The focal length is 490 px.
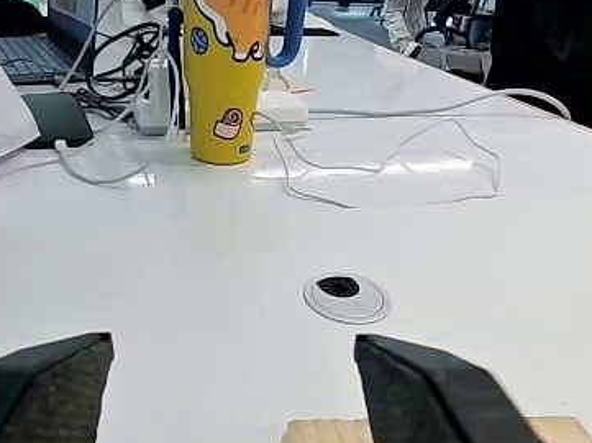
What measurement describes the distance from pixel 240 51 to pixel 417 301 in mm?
298

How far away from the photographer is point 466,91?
3.111 feet

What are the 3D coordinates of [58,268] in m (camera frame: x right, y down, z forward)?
(-0.170, 0.032, 0.337)

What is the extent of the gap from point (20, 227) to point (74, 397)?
36.0cm

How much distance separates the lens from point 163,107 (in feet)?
1.970

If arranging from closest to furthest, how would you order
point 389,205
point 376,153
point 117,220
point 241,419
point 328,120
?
point 241,419, point 117,220, point 389,205, point 376,153, point 328,120

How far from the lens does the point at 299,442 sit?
0.197m

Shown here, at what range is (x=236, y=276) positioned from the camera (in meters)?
0.355

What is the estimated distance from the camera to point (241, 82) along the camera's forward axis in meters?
0.524

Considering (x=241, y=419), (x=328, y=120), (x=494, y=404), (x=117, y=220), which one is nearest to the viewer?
(x=494, y=404)

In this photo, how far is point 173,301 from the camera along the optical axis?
0.318 meters

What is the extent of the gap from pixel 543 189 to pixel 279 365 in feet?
1.343

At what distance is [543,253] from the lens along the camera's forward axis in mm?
439

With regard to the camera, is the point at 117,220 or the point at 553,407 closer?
the point at 553,407

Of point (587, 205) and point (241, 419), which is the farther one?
point (587, 205)

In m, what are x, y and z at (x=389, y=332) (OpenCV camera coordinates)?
(0.059, 0.070, 0.316)

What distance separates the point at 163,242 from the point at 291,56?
294 mm

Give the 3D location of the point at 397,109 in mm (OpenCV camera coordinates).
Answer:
(146, -160, 809)

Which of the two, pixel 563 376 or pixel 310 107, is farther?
pixel 310 107

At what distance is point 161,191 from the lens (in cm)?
47.5

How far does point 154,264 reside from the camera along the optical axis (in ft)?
1.168

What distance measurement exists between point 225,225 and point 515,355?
0.235 meters

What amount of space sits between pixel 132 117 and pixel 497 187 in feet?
1.444
